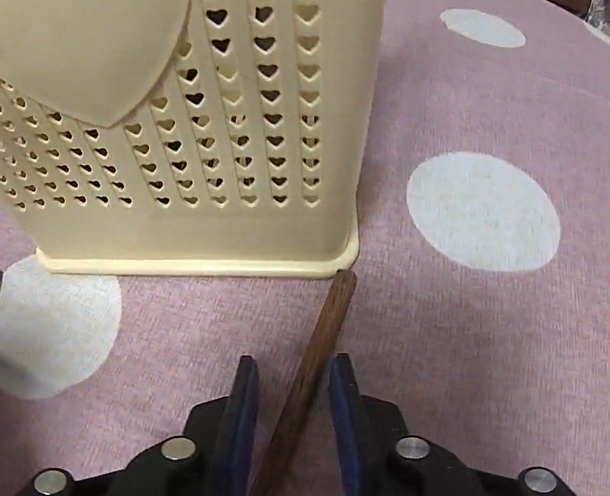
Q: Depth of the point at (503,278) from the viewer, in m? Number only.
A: 0.148
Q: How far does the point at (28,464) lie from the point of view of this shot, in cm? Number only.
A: 10.8
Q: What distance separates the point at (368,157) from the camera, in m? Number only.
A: 0.187
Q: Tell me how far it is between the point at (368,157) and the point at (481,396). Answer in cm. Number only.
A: 11.3
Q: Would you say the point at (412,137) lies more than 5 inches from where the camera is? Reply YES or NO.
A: YES
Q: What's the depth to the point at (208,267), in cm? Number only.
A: 14.8
